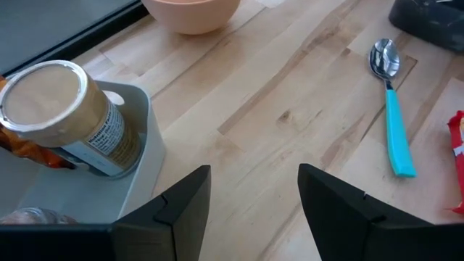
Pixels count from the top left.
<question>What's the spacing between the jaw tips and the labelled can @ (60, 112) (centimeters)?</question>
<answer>Roughly 13.1 centimeters.</answer>
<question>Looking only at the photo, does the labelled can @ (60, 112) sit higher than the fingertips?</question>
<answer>Yes.</answer>
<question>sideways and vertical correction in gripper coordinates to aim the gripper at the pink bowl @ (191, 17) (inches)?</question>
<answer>Go 2.5 inches left and 3.6 inches up.</answer>
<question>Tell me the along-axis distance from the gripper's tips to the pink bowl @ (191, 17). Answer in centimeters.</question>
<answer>The pink bowl @ (191, 17): 21.6 centimeters.</answer>
